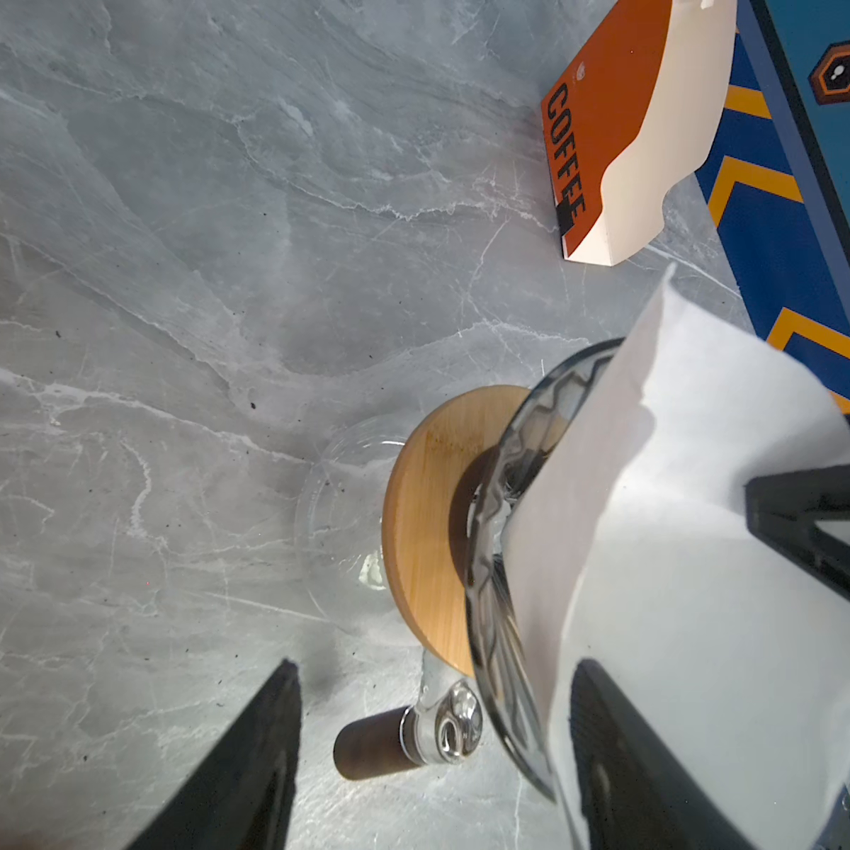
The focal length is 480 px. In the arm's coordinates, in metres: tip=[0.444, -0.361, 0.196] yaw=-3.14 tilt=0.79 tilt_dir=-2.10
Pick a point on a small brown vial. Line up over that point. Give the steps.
Small brown vial: pixel (372, 742)
Going straight down, the gripper lands at: (279, 584)
Offset right in the image ≈ 0.032 m
Offset up in the image ≈ -0.055 m
Image right, in the arm's axes = (cos(yaw), sin(yaw)) = (cos(-3.14), sin(-3.14)) = (-1.000, -0.002)
Image up, in the arm's axes = (-sin(yaw), cos(yaw)) = (0.002, -1.000)
Move = offset right · image right + offset up · image up = 0.032 · (-1.000, -0.002) + (-0.055) · (0.002, -1.000) = (-0.032, 0.055) m
Target = tip + move = (0.444, -0.361) + (-0.032, 0.055) = (0.412, -0.306) m
Length of the move = √((-0.032)² + 0.055²) = 0.064 m
Lined up before moving (within 0.02 m)? 0.064 ≥ 0.02, so no
